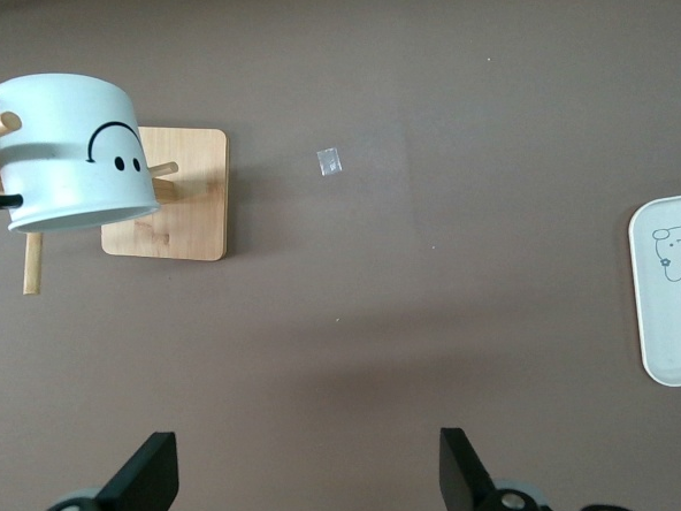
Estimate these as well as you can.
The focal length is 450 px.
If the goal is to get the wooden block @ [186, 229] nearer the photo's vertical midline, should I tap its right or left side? left
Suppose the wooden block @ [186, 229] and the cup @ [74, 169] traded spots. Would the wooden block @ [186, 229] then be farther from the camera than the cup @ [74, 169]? no
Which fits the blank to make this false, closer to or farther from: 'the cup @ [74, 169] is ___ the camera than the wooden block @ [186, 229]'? farther from
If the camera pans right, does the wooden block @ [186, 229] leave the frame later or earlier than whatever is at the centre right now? earlier
